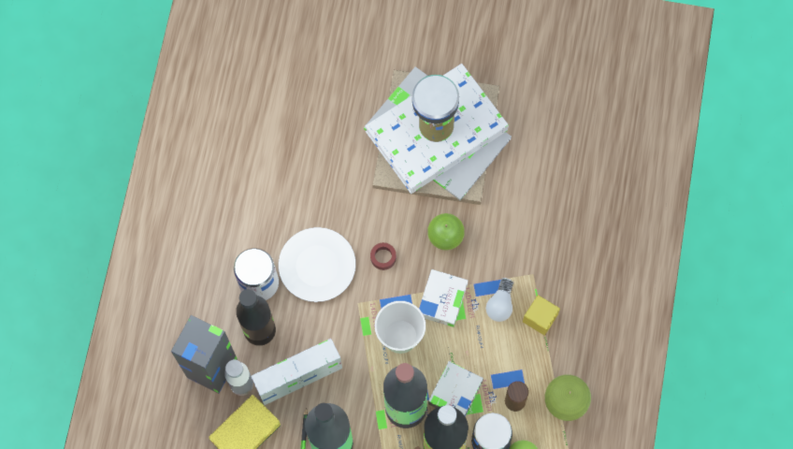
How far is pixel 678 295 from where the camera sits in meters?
3.825

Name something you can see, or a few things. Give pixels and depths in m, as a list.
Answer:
- cup [399, 326]: 3.112 m

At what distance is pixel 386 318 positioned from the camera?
3.082 metres

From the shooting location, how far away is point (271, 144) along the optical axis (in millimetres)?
3230

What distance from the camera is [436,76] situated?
3.034m

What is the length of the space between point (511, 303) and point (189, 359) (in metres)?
0.608

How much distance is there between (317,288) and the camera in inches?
123.45

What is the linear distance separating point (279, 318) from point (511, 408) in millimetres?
460

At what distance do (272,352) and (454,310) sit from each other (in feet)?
1.127

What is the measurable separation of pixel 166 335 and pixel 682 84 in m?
1.096

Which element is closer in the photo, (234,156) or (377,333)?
(377,333)

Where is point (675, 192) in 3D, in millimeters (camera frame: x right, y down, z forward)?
(529, -61, 3191)

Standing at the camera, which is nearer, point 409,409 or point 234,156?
point 409,409

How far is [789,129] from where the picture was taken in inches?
155.23

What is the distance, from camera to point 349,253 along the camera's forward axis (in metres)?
3.148

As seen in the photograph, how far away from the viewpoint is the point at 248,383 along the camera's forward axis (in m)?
3.030

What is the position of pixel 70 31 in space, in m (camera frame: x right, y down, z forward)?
(-0.782, -0.464, 4.041)
